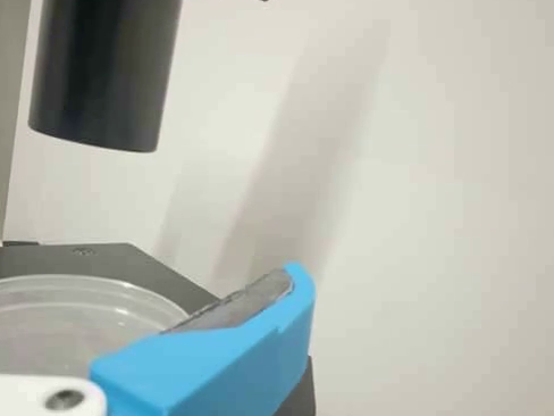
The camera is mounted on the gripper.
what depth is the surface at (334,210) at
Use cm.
35.4 centimeters.
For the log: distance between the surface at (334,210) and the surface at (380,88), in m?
0.088 meters.
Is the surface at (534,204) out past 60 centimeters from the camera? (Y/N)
N.
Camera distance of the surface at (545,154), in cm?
28.7 centimeters.
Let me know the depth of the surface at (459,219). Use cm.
30.9 centimeters.
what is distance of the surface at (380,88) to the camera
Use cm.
32.6 centimeters.
